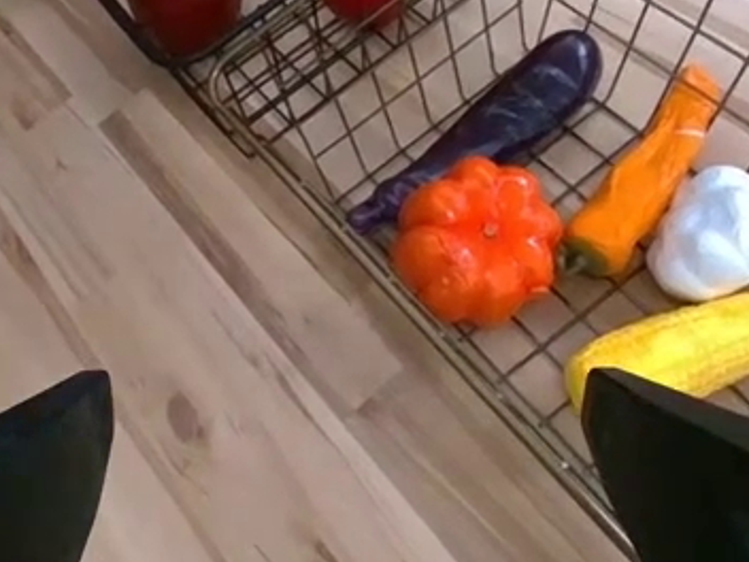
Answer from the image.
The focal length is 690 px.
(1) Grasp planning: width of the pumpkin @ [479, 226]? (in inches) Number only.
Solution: 3.0
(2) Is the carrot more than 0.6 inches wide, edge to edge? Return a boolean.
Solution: True
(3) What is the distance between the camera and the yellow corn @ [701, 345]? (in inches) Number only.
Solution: 11.7
